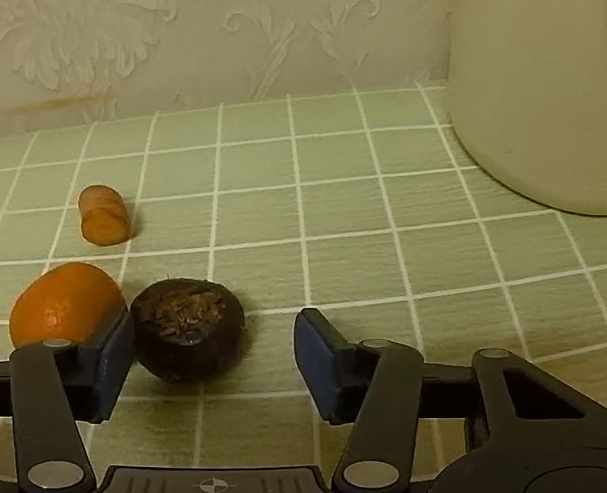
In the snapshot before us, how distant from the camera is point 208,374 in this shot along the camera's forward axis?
173mm

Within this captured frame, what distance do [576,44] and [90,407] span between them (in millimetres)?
179

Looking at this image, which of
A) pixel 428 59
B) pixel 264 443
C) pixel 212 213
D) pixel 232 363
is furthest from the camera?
pixel 428 59

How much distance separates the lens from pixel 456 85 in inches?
9.20

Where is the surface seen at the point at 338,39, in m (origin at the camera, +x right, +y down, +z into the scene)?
(0.022, -0.114, 0.285)

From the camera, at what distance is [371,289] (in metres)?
0.197

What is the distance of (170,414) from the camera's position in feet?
0.550

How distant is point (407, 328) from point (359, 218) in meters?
0.056

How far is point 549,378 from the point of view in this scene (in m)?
0.087

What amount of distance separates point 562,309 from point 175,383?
0.139 m

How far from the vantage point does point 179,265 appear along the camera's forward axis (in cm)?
21.1

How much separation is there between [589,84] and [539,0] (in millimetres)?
34

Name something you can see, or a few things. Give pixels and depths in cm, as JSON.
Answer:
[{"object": "orange", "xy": [65, 310], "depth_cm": 15.6}]

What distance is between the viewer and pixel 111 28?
0.879 ft

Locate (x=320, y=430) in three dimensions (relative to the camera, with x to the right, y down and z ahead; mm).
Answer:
(7, 57, 162)

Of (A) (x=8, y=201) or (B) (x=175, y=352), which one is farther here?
(A) (x=8, y=201)

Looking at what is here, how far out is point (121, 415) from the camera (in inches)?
6.58

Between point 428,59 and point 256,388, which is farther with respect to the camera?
point 428,59
